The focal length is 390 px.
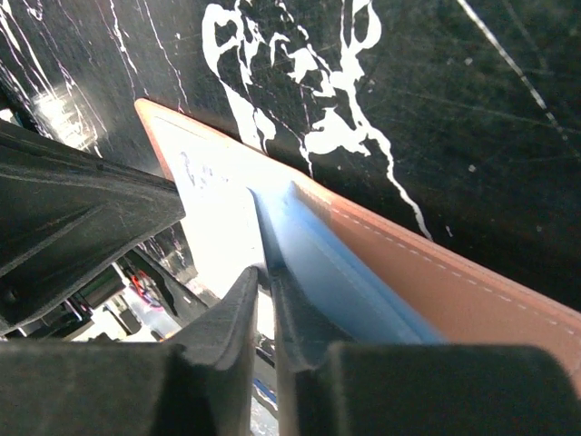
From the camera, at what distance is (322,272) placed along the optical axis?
0.371 ft

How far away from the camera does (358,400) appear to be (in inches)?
1.20

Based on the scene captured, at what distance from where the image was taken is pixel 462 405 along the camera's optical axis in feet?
0.100

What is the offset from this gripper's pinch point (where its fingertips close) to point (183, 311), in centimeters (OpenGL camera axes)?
(-9.9, -7.4, -24.5)

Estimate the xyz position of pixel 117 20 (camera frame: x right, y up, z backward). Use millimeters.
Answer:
(-58, 66, -129)

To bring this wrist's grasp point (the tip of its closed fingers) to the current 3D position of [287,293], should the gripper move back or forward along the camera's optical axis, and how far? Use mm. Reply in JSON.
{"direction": "back", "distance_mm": 38}

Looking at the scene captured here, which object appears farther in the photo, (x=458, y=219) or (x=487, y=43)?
(x=458, y=219)

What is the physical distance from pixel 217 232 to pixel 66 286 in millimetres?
61

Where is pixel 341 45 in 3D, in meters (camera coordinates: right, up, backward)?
(0.010, 0.032, -0.075)

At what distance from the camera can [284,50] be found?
0.086 m

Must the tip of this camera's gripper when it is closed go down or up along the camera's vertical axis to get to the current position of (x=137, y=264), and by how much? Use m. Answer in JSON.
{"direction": "down", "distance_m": 0.028}

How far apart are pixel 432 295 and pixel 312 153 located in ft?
0.144

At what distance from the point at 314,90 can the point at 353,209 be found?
0.096 ft

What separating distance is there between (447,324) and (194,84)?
96 millimetres

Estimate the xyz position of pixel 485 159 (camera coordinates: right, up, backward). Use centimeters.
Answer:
(3.3, 1.0, -6.8)

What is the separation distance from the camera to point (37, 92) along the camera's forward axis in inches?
10.80

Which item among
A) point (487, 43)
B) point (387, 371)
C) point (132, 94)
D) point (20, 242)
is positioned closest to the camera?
point (387, 371)

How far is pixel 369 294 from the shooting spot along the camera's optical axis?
0.103 meters

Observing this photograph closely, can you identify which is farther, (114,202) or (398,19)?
(114,202)

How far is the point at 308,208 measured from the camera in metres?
0.108

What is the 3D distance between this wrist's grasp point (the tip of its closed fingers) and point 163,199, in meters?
0.052

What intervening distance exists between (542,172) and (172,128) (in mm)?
114

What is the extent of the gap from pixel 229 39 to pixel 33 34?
0.170 meters

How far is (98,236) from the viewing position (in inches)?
5.94

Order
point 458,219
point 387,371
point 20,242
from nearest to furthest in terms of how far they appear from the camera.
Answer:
point 387,371 < point 458,219 < point 20,242

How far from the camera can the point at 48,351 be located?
1.25 inches
